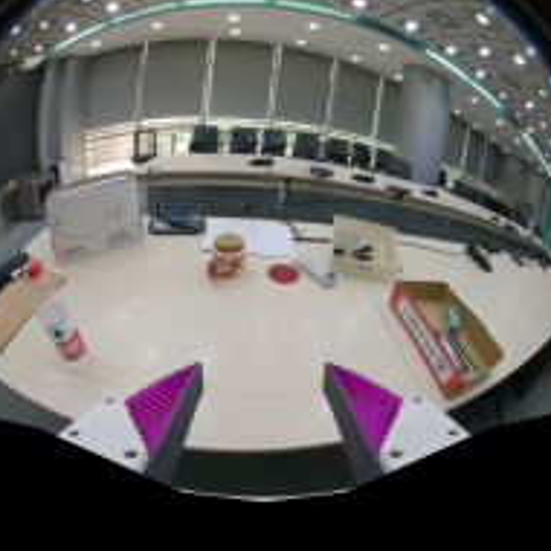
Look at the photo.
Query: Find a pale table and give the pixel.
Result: (230, 311)
